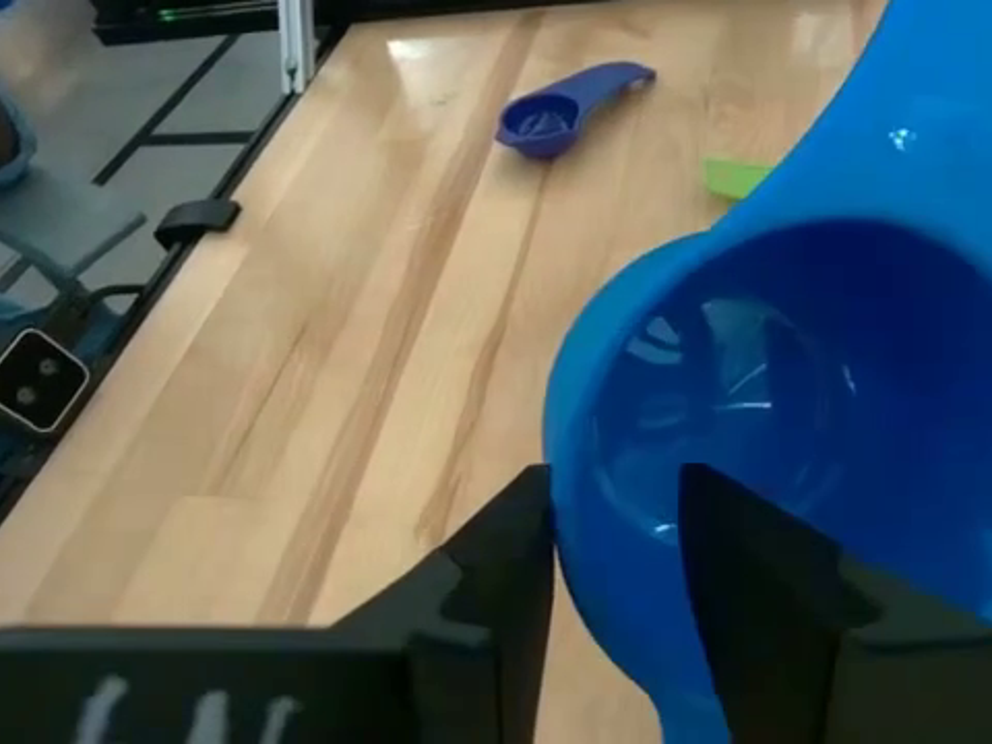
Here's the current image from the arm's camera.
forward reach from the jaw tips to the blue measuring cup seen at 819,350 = 2.3 cm
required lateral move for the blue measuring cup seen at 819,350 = right
